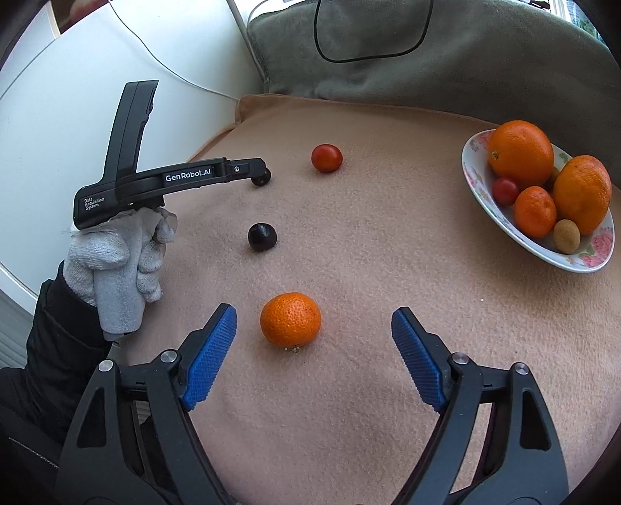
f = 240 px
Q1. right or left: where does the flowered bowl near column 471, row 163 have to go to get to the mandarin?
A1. left

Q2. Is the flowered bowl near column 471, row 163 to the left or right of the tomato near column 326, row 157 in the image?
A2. right

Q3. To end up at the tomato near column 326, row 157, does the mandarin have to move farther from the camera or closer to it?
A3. farther

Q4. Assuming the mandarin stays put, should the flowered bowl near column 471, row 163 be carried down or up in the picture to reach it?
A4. down

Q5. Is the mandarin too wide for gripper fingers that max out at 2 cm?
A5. yes

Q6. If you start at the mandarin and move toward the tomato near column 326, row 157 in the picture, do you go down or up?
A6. up

